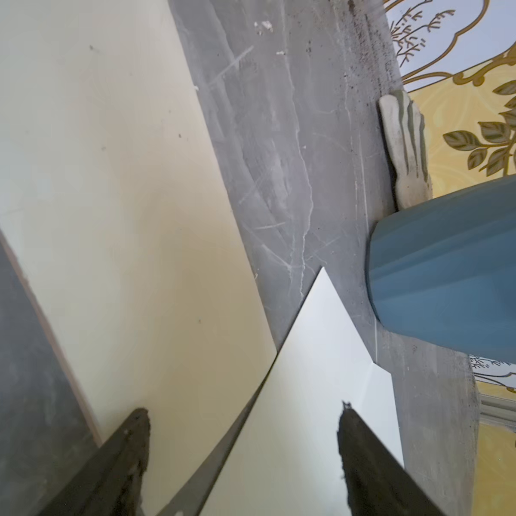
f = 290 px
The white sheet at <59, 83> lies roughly 0.127 m from the fingertips.
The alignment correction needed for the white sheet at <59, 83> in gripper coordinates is 0.065 m to the left and 0.094 m up.
